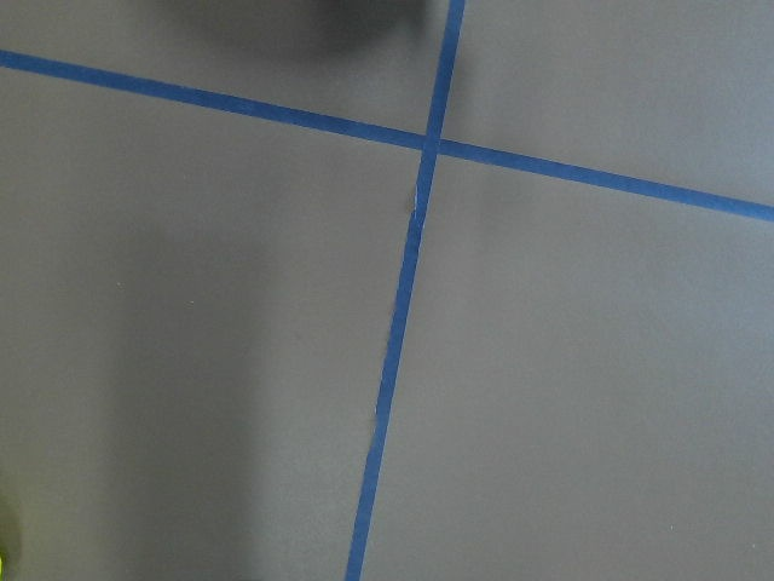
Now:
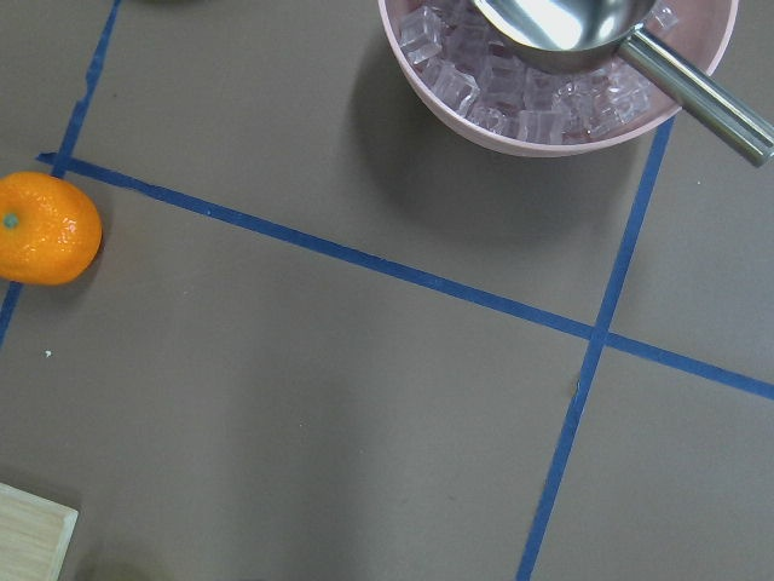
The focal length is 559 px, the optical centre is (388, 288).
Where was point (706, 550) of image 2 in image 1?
[564, 348]
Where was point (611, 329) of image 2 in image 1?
[443, 136]
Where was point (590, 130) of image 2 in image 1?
out of view
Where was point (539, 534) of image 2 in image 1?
[396, 358]
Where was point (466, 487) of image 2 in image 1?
[312, 322]
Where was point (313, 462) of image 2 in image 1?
[142, 322]
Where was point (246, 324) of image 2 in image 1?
[38, 180]
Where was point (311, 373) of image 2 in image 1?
[123, 225]
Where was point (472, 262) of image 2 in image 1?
[285, 79]
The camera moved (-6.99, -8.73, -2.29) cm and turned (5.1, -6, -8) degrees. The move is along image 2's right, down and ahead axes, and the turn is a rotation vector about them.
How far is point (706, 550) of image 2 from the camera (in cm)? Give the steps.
In image 1: (564, 348)
Lens distortion: small
Corrected for the turn = (564, 348) rotated by (-5.1, 6, 8) degrees = (620, 432)
Parallax in y = 432 - 550 = -118 px
Pixels from centre = 432 - 288 = 144 px
Depth = (focal length × move down - pixels from centre × move ahead) / parallax = (559 × (-8.73) - 144 × (-2.29)) / (-118) = (-4880.07 - (-329.76)) / (-118) = -4550.31 / (-118) = 38.6 cm
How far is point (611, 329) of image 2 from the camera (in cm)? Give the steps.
In image 1: (443, 136)
Lens distortion: small
Corrected for the turn = (443, 136) rotated by (-5.1, 6, 8) degrees = (518, 199)
Parallax in y = 199 - 329 = -130 px
Pixels from centre = 199 - 288 = -89 px
Depth = (focal length × move down - pixels from centre × move ahead) / parallax = (559 × (-8.73) - (-89) × (-2.29)) / (-130) = (-4880.07 - 203.81) / (-130) = -5083.88 / (-130) = 39.1 cm
